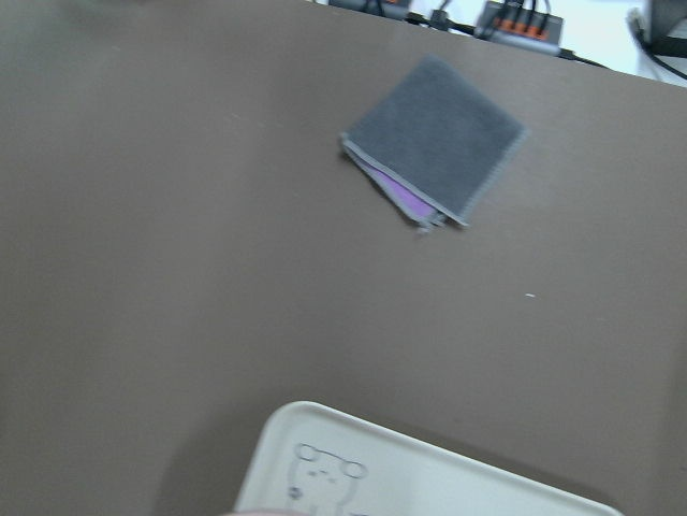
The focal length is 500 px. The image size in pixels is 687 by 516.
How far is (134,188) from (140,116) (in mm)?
72

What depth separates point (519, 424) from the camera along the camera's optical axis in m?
0.410

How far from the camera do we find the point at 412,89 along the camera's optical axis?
18.01 inches

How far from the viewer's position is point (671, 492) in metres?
0.394

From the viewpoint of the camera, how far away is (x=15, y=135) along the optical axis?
48.3 centimetres

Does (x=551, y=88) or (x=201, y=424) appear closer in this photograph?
(x=201, y=424)

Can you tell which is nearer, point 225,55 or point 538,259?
point 538,259

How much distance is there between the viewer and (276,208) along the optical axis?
1.492 ft

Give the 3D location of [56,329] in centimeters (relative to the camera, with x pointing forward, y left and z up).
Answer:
(44.7, 26.0, -6.6)

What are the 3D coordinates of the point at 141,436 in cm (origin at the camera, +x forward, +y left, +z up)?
(42.7, 17.5, -15.5)

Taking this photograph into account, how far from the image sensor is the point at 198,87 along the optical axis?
480 mm

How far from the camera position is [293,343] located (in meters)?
0.433

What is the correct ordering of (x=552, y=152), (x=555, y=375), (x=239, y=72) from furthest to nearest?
(x=239, y=72) > (x=552, y=152) > (x=555, y=375)

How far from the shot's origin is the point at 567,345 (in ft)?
1.373

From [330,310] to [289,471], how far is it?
0.451 feet

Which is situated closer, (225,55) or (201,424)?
(201,424)

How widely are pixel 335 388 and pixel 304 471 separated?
0.234 ft

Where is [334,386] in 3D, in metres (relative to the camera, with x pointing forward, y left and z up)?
(0.424, 0.009, -0.111)

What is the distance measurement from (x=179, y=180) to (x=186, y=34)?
150 millimetres

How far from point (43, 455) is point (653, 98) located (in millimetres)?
629

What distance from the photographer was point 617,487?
15.64 inches

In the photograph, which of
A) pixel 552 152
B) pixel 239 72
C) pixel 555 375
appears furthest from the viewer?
pixel 239 72

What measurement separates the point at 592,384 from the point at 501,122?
0.780 feet
